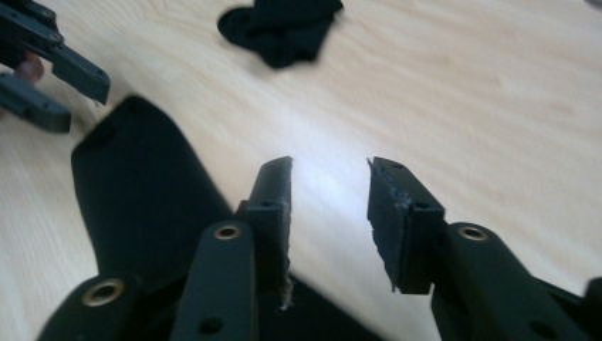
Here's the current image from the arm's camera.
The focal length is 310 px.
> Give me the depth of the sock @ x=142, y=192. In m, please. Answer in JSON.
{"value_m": 0.20}
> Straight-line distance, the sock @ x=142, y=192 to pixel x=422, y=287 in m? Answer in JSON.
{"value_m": 0.18}
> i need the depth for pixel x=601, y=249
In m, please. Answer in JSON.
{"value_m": 0.16}
